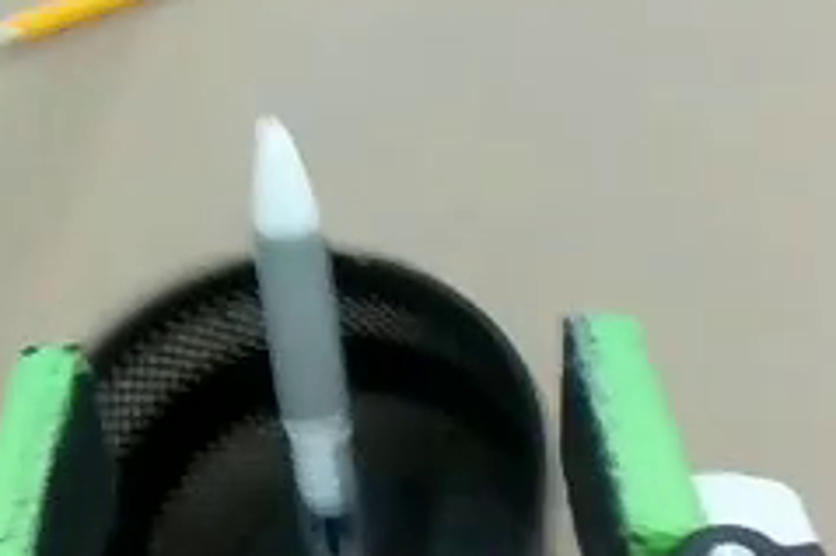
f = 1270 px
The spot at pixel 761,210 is 0.0 cm above the table.
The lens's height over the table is 27.3 cm.
